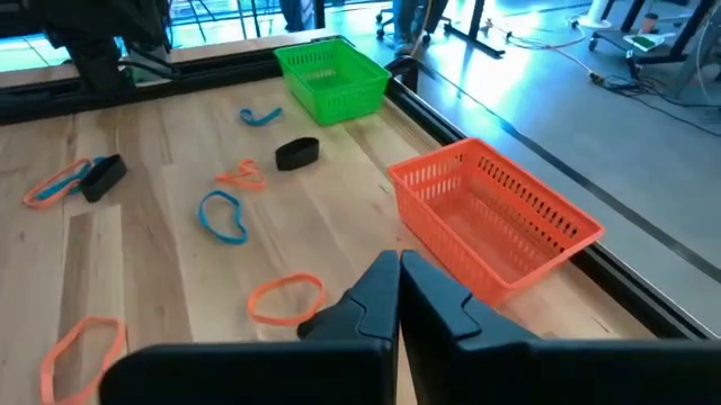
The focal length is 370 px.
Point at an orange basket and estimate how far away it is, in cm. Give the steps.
Pixel: (491, 221)
Edge pixels: (438, 258), (526, 171)
Size in the image = sqrt((526 - 438)^2 + (258 - 171)^2) = 124 px
Real size: about 11.5 cm
Depth = focal length * real size / size in the image = 370 * 11.5 / 124 = 34.3 cm
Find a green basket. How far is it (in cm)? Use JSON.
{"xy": [327, 79], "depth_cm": 58.1}
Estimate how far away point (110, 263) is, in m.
0.315
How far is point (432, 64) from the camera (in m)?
2.761
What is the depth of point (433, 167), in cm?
36.0
